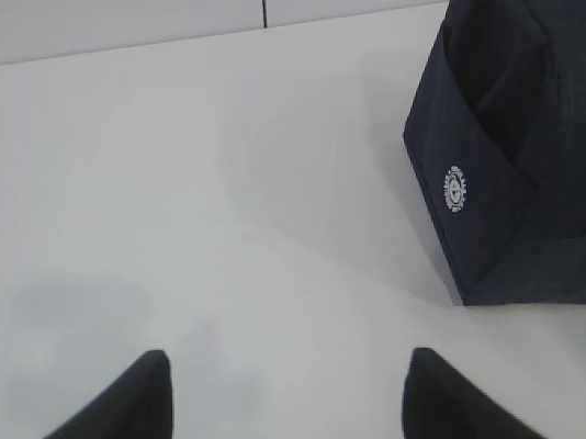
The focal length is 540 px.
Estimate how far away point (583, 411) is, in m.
0.358
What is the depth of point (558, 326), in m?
0.397
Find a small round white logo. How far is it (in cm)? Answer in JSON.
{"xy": [457, 189], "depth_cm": 40.5}
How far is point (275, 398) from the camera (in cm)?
37.3
